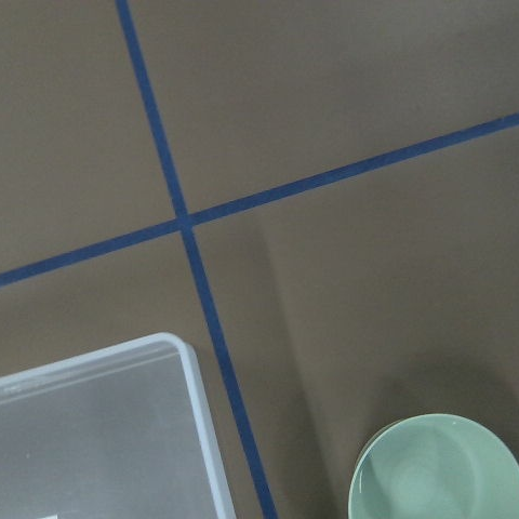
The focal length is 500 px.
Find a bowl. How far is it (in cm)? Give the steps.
Location: (429, 465)
Edge pixels: (356, 466), (518, 466)
Size in the image = 518 - 356 = 162 px
True size ≈ 11.4 cm
Depth = focal length × true size / size in the image = 500 × 11.4 / 162 = 35.2 cm
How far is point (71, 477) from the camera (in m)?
0.375
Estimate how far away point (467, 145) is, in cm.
40.3
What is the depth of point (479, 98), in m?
0.407
